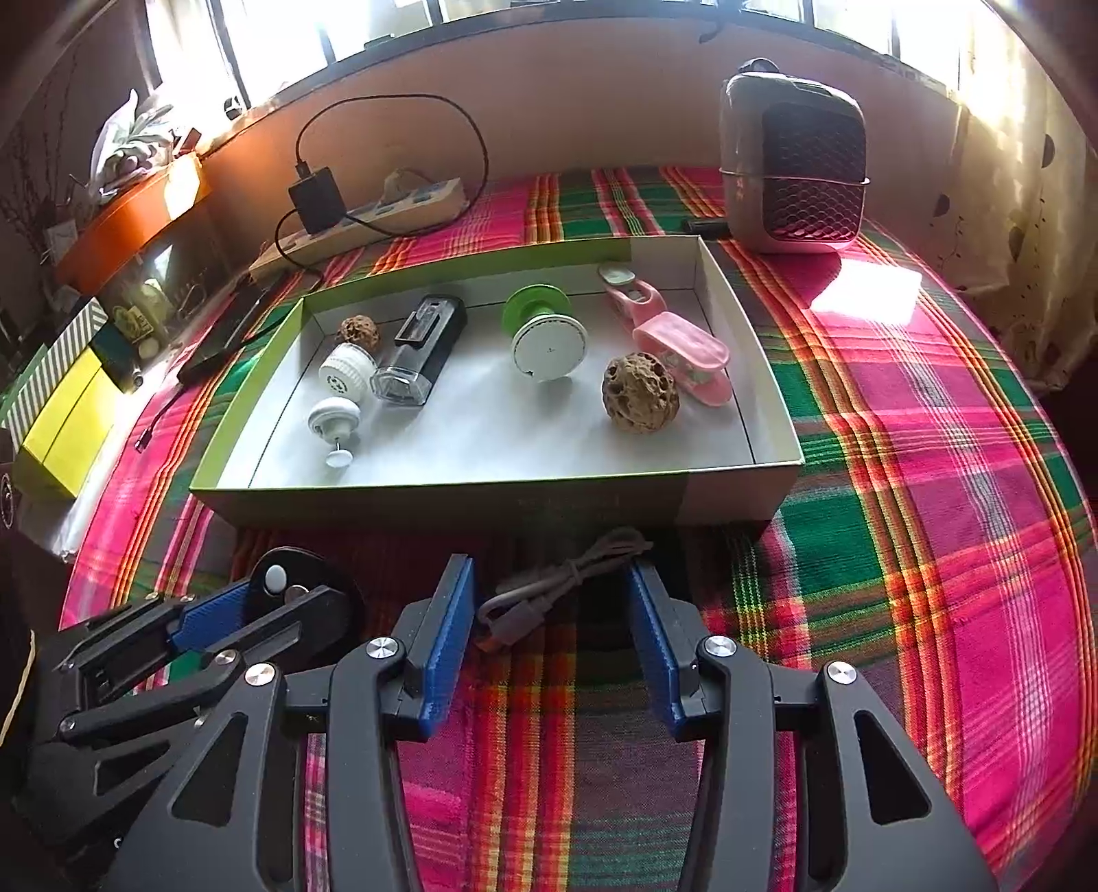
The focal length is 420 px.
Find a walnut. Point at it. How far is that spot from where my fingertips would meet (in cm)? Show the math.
Where the fingertips would meet: pixel (550, 576), depth ≈ 12.9 cm
Walnut: pixel (638, 388), depth ≈ 14.5 cm
Ahead = object depth - fingertip depth = 14.5 - 12.9 = 1.6 cm
Right of the fingertips ≈ 3.1 cm
Down from the fingertips ≈ -6.2 cm
Distance = sqrt(ahead^2 + right^2 + down^2) = sqrt(1.6^2 + 3.1^2 + (-6.2)^2) = 7.1 cm
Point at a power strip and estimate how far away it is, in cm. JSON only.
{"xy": [436, 202], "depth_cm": 33.1}
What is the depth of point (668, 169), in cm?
38.1
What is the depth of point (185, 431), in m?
0.232
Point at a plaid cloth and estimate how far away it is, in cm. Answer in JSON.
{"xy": [535, 779], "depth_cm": 9.9}
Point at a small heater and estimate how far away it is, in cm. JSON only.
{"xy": [790, 137], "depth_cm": 16.6}
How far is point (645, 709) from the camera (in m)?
0.107
